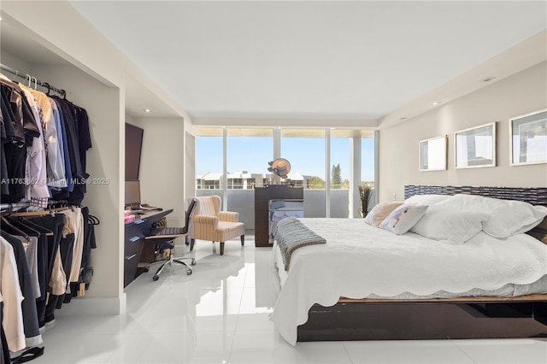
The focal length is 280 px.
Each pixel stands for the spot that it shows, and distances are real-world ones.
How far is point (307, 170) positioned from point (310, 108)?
1.65 meters

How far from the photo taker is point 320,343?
87.7 inches

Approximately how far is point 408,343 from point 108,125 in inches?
126

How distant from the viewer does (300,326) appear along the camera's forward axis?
2.24 metres

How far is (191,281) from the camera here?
3.62 meters

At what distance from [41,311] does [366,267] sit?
2.49 metres

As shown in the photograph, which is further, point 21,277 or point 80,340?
point 80,340

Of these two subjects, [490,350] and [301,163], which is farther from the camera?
[301,163]

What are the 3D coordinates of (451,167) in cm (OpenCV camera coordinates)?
(247, -20, 393)

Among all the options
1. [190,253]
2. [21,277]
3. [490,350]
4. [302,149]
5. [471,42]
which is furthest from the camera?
[302,149]

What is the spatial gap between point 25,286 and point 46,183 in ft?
2.33

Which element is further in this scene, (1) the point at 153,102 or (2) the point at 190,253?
(2) the point at 190,253

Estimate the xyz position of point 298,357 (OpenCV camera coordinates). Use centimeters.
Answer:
(18, 127, 205)

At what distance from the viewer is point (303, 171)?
6.32 m

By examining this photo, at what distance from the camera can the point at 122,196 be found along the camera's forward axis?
2785 millimetres

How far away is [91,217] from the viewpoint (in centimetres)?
264

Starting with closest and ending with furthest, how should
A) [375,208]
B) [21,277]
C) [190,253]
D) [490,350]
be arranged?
[21,277] → [490,350] → [375,208] → [190,253]

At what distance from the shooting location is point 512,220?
2.60 meters

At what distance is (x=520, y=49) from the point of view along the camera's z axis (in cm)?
258

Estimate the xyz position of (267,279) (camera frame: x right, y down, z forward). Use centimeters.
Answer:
(-7, 127, 369)

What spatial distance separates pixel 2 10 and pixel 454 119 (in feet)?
15.2

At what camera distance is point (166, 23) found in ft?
7.50

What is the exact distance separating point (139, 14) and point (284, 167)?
4.06 meters
